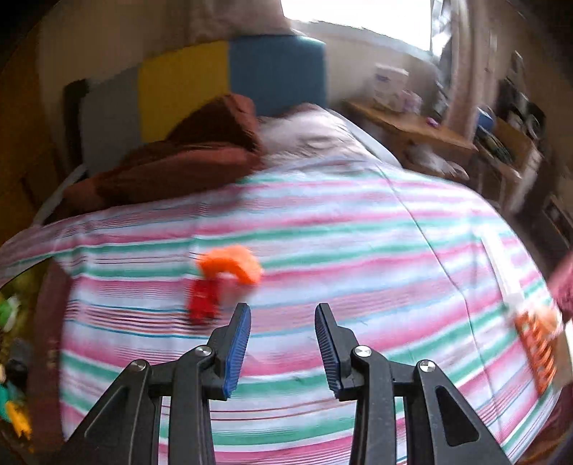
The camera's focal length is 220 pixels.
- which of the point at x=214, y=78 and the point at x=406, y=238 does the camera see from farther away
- the point at x=214, y=78
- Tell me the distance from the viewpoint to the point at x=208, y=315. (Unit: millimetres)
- 190 millimeters
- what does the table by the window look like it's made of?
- it looks like it's made of wood.
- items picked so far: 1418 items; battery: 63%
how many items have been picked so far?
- 1418 items
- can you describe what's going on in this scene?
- it's a bedroom with a bed covered in a striped sheet, with a couple of small orange and red items lying on it. there are pillows and a dark brown bundle of fabric near the headboard, and a cluttered table stands in the corner under a bright window. two black gripper fingers reach in from the bottom of the view.
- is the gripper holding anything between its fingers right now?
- no, there's nothing held between the fingers.
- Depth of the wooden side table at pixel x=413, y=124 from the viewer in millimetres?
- 722 millimeters
